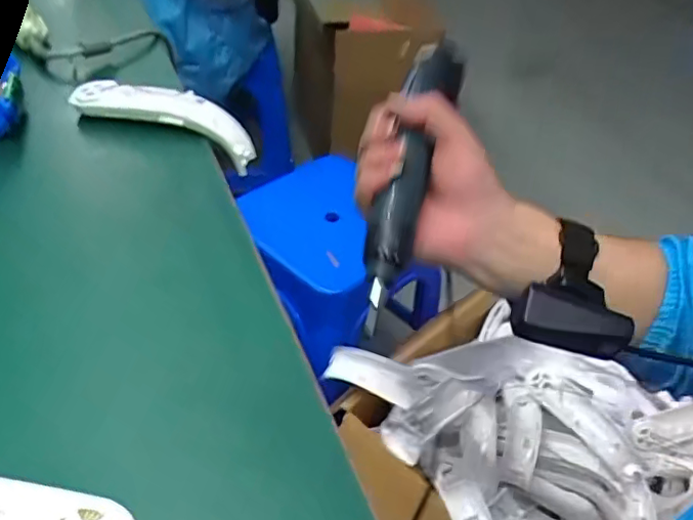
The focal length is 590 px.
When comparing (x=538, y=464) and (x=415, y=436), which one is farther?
(x=538, y=464)

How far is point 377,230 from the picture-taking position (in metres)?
0.38

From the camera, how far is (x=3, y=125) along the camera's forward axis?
566 millimetres

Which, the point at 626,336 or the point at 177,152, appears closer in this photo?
the point at 626,336

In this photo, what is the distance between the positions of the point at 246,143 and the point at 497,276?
1.177 ft

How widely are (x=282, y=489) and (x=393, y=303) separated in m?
0.87

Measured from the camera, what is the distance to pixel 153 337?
1.395 ft

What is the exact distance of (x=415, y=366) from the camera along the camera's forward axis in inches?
28.33

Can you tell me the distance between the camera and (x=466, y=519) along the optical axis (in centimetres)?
67.9

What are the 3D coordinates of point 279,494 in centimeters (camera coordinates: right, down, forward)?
(-4.5, 15.8, 39.4)

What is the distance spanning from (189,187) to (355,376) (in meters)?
0.36

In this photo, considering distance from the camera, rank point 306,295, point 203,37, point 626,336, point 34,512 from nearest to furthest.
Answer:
point 34,512 → point 626,336 → point 306,295 → point 203,37

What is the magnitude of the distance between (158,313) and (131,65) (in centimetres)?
43.7

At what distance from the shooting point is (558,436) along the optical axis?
844 mm

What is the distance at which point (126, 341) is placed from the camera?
1.401 feet

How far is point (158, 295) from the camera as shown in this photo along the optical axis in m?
0.44

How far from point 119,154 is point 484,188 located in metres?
0.38

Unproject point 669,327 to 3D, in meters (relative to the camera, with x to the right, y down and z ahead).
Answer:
(0.214, 0.044, 0.387)

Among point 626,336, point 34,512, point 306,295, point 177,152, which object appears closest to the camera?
point 34,512

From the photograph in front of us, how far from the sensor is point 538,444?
82.9 cm

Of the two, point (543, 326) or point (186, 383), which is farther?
point (186, 383)

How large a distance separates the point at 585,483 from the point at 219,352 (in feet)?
2.04

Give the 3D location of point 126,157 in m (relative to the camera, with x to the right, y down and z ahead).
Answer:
(-0.220, -0.103, 0.587)
